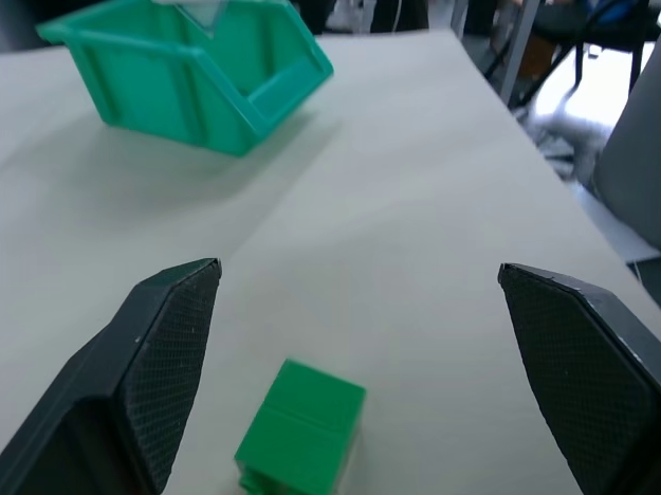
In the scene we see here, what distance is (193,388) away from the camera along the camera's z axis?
0.081 meters

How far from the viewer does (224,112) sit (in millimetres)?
295

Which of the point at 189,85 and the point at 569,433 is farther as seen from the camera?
the point at 189,85

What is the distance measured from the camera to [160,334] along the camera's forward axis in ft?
0.221

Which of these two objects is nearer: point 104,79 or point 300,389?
point 300,389

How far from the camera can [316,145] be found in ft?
1.038

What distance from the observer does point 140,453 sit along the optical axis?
61 mm

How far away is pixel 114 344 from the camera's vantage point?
0.063 m

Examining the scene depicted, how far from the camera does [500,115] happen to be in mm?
352

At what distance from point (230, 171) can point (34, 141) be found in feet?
0.568

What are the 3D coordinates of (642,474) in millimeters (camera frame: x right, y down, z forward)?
(46, 34, 61)

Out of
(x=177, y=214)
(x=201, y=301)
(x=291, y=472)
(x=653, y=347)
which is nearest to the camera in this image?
(x=653, y=347)

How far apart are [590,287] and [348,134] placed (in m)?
0.268

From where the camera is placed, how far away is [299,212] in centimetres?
25.9

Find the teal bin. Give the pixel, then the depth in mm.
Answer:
(189,75), 285 mm

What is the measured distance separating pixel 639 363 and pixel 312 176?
244mm

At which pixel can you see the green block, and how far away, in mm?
(300, 428), 129 mm

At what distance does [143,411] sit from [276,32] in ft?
1.228

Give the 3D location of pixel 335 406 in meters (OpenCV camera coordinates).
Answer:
(0.002, 0.052, 0.134)
